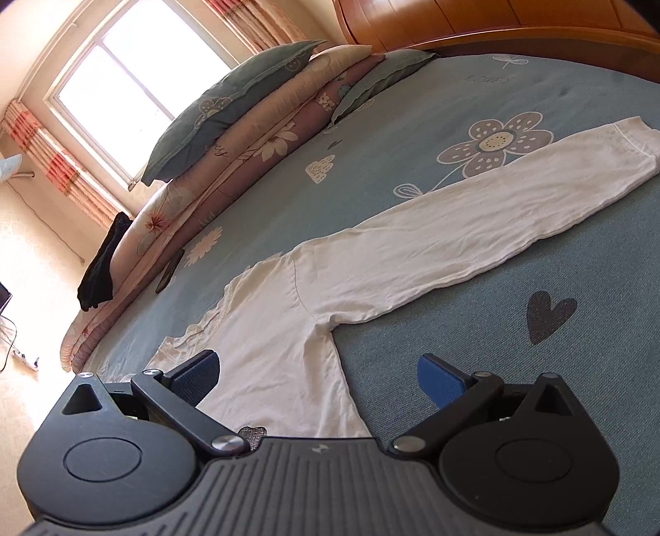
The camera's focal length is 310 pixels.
Given pixel <313, 38> and the bed @ <536, 95>, return the one closer to the camera.
Answer:
the bed @ <536, 95>
Given pixel <438, 295> and pixel <182, 213>, return the one closer to the camera.
Answer:
pixel <438, 295>
Given pixel <183, 320> and pixel <265, 420>, return the one closer to the camera.
Answer:
pixel <265, 420>
